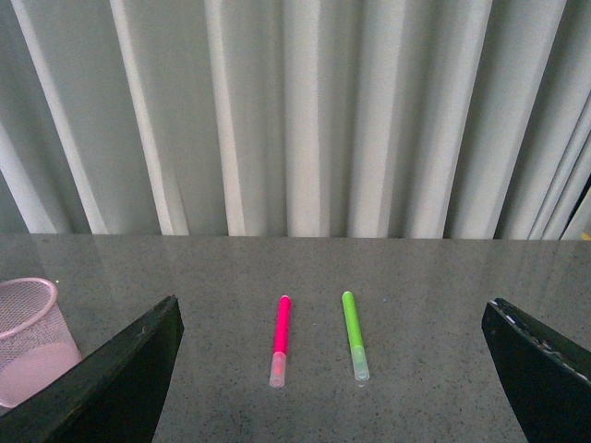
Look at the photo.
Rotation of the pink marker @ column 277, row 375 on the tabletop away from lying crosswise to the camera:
88 degrees
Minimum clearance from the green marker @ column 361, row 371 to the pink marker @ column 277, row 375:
7 centimetres
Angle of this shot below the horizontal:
28 degrees
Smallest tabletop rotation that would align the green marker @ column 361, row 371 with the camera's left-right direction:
89 degrees
